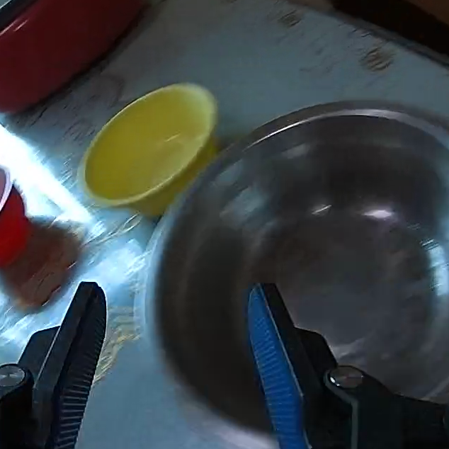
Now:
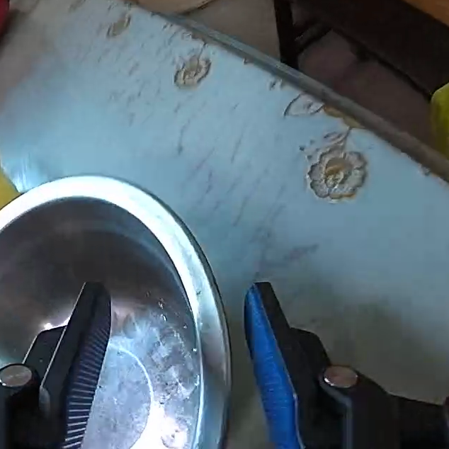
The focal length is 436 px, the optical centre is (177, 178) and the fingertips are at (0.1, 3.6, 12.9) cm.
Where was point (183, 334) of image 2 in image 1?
[428, 242]
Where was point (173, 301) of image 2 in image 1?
[424, 215]
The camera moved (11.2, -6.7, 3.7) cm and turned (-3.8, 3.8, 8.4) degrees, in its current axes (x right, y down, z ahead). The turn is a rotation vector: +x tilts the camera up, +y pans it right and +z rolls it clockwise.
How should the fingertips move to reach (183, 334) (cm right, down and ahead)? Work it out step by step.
Match in image 1: (428, 242)
Lens distortion: too large to triangulate
Depth by eye ≈ 17.2 cm
Right of the camera ≈ 0.3 cm
Down from the camera ≈ 6.5 cm
Offset = (right, down, depth) − fingertips = (0.3, 6.5, 17.2) − (0.1, 3.6, 12.9) = (0.2, 2.9, 4.3) cm
Would the fingertips close on that exact spot? no
